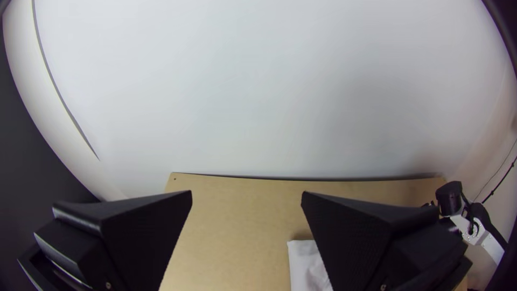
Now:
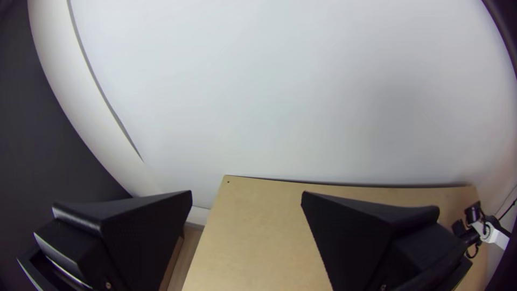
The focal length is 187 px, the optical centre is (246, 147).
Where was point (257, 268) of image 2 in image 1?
[202, 264]
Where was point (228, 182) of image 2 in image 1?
[174, 179]
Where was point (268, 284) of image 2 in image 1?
[213, 281]
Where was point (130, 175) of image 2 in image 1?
[90, 175]
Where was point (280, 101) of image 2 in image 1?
[211, 94]
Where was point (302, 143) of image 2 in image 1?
[240, 136]
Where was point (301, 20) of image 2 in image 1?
[228, 11]
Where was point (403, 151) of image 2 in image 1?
[355, 143]
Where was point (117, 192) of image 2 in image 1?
[81, 193]
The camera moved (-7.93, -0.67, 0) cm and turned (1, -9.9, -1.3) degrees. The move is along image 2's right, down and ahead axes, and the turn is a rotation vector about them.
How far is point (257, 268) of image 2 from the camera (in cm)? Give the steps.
In image 1: (202, 264)
Lens distortion: too large to triangulate
Depth ≈ 40.4 cm
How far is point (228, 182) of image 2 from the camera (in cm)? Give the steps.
In image 1: (174, 179)
Lens distortion: too large to triangulate
Depth ≈ 61.8 cm
